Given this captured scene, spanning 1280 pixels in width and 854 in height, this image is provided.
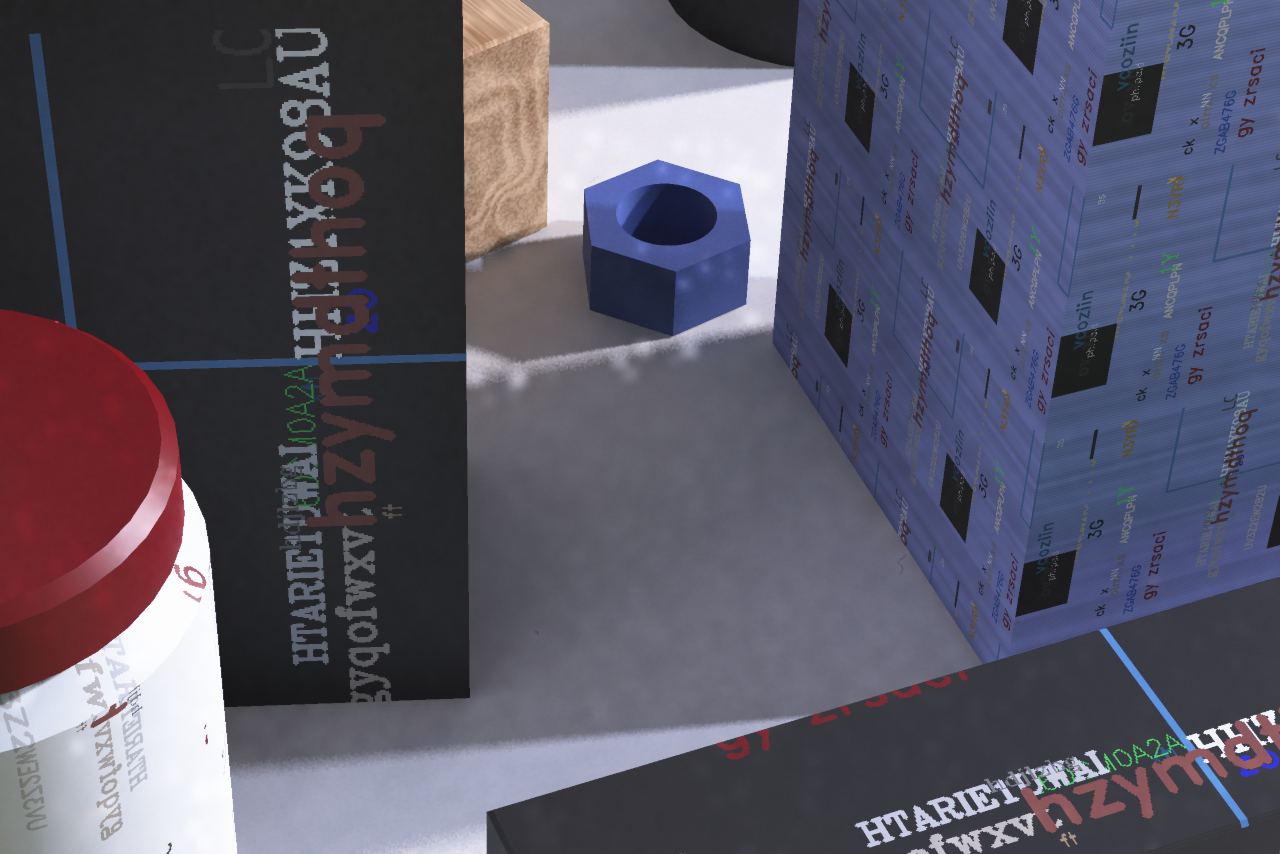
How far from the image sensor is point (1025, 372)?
19.24 inches

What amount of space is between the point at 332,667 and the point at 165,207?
0.338 feet

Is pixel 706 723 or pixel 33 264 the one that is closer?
pixel 33 264

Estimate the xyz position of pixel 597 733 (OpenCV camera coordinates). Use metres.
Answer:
(-0.007, 0.053, 0.520)

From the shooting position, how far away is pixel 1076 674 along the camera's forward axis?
0.480 metres

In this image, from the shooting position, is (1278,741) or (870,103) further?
(870,103)

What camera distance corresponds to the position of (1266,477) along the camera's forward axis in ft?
1.695

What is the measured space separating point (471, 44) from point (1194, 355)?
0.168 metres

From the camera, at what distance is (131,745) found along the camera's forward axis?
0.374m

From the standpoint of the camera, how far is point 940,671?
533mm

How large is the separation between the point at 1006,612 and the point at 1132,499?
0.031 m

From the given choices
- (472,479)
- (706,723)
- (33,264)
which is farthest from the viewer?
(472,479)

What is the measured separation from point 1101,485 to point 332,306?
0.134 metres

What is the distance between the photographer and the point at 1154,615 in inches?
19.32

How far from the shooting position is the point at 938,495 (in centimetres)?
53.5

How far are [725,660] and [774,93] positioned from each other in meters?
0.175

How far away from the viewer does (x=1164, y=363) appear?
487mm

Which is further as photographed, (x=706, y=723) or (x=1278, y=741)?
(x=706, y=723)

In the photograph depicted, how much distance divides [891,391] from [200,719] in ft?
0.631

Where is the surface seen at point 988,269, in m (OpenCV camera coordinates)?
(0.058, -0.026, 0.493)

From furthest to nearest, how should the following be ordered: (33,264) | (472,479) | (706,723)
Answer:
(472,479) > (706,723) > (33,264)

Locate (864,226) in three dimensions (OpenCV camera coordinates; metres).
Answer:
(0.041, -0.036, 0.539)

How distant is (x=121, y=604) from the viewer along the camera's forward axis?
363 mm
